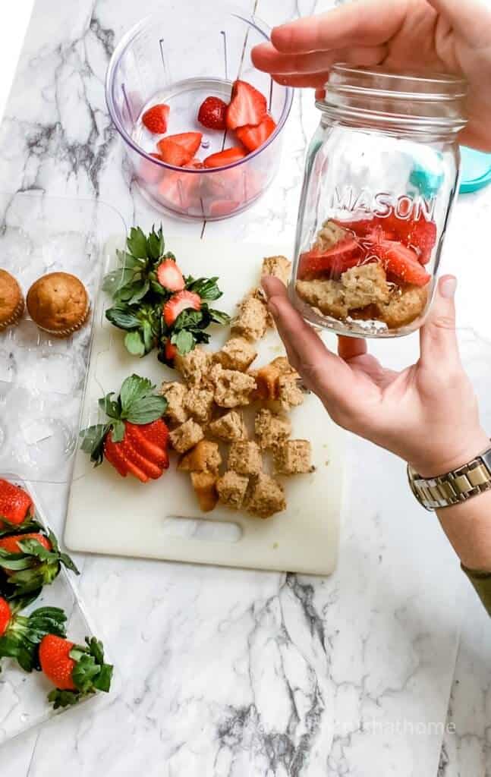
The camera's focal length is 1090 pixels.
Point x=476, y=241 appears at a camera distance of 32.4 inches.
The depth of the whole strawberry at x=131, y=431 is 30.5 inches.
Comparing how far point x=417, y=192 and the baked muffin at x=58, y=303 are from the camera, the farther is the baked muffin at x=58, y=303.
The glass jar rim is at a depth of 22.9 inches.
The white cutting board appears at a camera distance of 31.4 inches.
